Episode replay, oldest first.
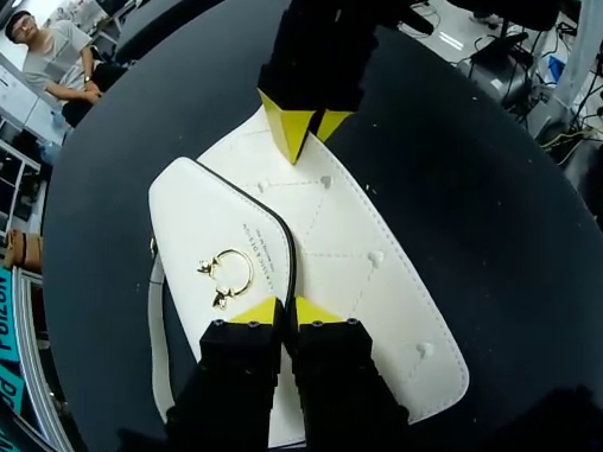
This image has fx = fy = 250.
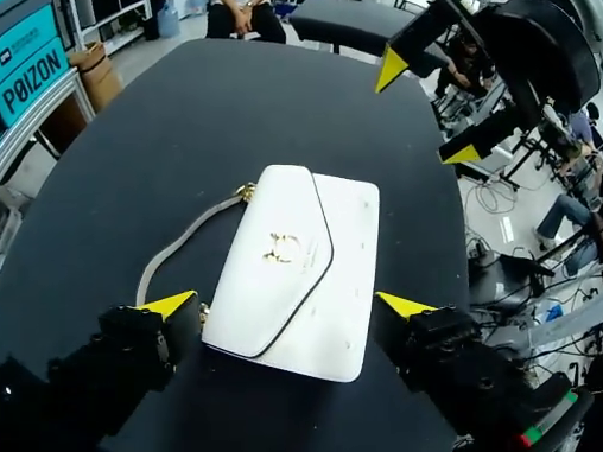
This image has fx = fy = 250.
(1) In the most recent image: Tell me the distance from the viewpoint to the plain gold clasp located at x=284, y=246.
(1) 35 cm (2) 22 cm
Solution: 2
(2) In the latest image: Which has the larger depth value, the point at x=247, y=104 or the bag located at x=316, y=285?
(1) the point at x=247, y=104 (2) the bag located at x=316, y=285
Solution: 1
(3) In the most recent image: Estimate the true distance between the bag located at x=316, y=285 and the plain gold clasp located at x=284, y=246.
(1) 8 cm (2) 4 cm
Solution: 2
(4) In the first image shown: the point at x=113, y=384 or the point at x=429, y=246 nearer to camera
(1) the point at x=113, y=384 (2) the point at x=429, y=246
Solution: 2
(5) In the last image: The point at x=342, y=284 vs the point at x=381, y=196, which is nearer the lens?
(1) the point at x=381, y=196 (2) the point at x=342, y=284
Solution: 2
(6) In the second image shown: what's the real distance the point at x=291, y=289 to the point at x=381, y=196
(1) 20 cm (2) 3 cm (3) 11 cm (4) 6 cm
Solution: 1
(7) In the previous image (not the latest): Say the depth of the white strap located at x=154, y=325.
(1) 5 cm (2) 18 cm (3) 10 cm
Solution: 2
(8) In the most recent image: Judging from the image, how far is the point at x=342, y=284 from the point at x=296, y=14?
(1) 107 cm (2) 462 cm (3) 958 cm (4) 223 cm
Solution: 1
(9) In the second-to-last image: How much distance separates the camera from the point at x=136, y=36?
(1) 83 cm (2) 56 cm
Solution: 2
